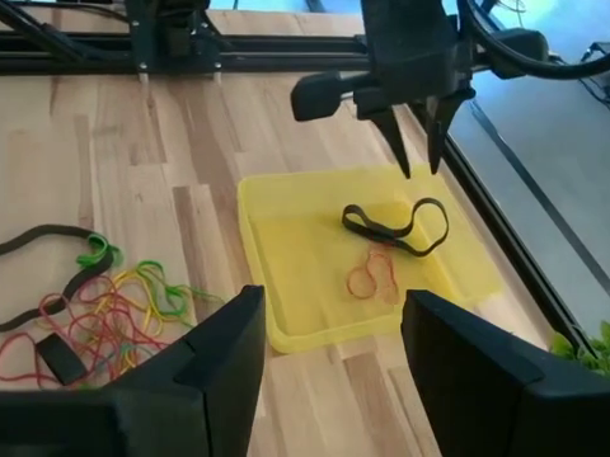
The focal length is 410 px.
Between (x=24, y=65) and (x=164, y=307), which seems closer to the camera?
(x=164, y=307)

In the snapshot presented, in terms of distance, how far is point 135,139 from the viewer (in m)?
0.524

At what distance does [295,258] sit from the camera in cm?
47.3

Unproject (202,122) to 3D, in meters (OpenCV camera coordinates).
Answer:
(-0.142, -0.147, 0.568)

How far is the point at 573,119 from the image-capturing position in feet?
8.486

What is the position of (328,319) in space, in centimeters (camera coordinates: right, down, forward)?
(2.5, 9.7, 43.9)

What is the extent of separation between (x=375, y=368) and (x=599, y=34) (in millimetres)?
3989

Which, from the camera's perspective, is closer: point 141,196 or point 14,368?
point 14,368

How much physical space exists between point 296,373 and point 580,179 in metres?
2.404

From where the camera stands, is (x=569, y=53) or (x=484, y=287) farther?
(x=569, y=53)

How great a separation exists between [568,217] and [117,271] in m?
2.209

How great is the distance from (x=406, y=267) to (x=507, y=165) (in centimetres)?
196.5

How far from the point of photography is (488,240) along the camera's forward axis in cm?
55.5

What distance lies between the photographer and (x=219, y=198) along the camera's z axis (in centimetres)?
49.9

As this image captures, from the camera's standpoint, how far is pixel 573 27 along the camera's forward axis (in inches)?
127.76

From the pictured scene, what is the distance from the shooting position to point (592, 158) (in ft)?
7.799

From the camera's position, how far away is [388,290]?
47.6 cm

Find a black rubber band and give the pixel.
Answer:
(388, 238)
